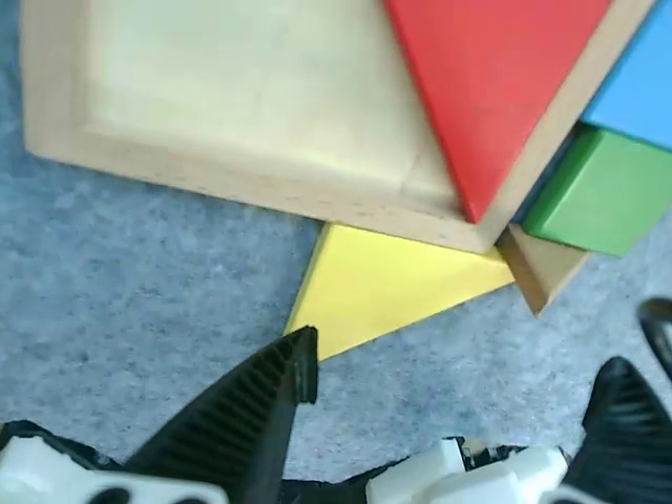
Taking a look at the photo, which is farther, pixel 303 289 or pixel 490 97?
pixel 303 289

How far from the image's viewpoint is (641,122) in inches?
4.73

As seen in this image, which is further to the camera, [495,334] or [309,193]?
[495,334]

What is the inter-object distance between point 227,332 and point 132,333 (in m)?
0.030

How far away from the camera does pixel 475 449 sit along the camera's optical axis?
231 millimetres

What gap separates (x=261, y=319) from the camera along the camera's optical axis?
0.159 m

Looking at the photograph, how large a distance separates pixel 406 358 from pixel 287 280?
0.062 m

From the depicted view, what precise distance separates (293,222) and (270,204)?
0.052ft

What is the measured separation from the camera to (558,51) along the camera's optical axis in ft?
0.347

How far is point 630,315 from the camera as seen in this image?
0.182 m

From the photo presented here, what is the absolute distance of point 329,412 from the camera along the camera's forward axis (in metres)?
0.198

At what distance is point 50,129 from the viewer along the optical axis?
103mm

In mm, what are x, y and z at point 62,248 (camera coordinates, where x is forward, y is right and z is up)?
(132, -80, 1)

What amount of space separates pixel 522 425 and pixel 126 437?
173 millimetres

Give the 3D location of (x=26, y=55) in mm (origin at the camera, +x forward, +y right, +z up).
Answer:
(94, -64, 39)

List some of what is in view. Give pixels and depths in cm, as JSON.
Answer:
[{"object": "grey bench", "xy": [127, 316], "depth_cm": 15.1}, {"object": "large red wooden triangle", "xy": [494, 74], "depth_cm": 10.7}, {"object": "flat yellow wooden triangle", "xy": [389, 289], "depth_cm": 14.6}, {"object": "square wooden tray", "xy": [211, 173], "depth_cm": 11.4}]

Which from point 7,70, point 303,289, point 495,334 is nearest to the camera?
point 7,70

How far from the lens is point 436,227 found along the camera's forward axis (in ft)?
0.437
